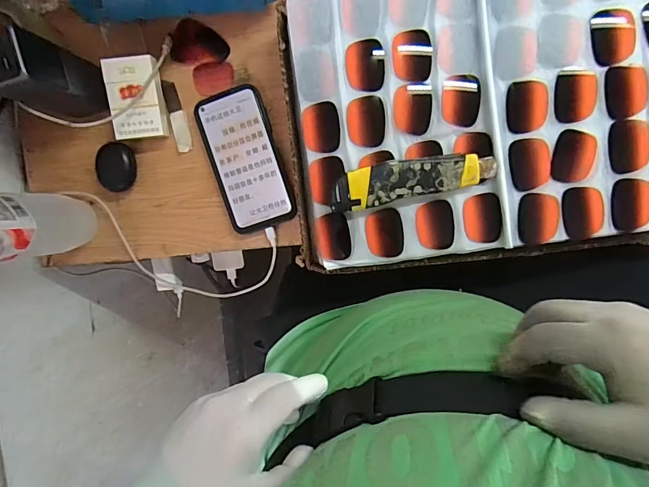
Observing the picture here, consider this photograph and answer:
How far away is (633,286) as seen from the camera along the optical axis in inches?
22.00

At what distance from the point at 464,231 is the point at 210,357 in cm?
86.8

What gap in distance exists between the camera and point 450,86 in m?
0.40

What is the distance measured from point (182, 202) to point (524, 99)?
0.40m

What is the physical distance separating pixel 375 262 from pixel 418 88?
17.5 centimetres

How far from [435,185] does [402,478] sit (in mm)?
257

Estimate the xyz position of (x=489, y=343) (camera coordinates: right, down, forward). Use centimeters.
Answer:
(12.8, 7.7, 31.6)

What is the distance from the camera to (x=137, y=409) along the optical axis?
2.466 ft

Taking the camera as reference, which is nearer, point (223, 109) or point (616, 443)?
point (616, 443)

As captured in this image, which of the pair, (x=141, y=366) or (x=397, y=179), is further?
(x=141, y=366)

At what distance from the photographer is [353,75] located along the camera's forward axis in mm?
399

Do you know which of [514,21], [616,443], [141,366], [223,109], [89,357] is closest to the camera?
[616,443]

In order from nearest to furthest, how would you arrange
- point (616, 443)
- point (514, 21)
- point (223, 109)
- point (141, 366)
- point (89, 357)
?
point (616, 443), point (514, 21), point (223, 109), point (89, 357), point (141, 366)

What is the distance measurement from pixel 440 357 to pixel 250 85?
1.192ft

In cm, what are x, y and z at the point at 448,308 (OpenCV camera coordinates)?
(11.4, 6.0, 37.8)

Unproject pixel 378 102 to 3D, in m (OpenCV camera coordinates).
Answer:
(0.053, -0.138, 0.399)

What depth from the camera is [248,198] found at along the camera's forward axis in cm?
49.0

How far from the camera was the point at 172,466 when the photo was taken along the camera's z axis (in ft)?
0.90

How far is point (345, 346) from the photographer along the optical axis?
0.38m

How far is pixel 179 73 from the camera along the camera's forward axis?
0.50 meters

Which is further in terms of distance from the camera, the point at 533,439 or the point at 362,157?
the point at 362,157

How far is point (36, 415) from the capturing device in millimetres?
525

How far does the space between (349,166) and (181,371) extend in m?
0.73
